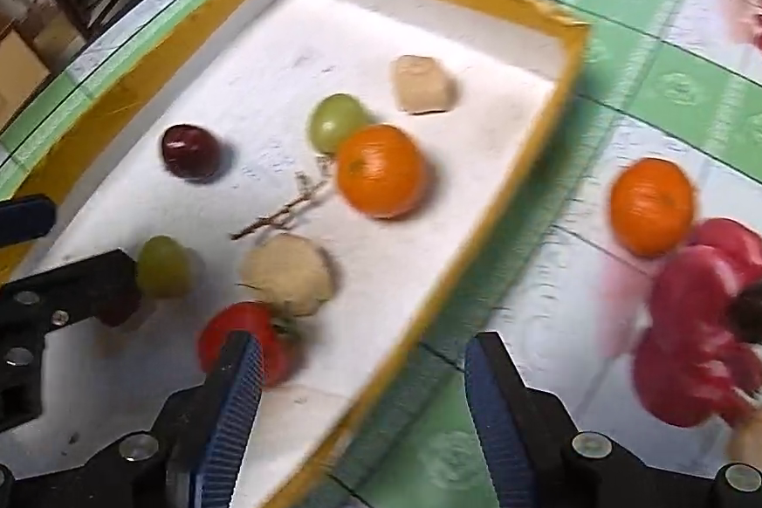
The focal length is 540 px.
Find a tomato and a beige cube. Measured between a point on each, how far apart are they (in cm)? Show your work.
Tomato: pixel (275, 335), depth ≈ 17.9 cm
Beige cube: pixel (425, 86), depth ≈ 22.9 cm
Offset across the image ≈ 11.2 cm
Depth offset = 22.9 - 17.9 = 5.0 cm
Total distance = sqrt(offset across the image^2 + depth offset^2) = sqrt(11.2^2 + 5.0^2) = 12.3 cm
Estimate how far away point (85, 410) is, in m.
0.201
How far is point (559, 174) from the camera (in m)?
0.214
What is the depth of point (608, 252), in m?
0.192
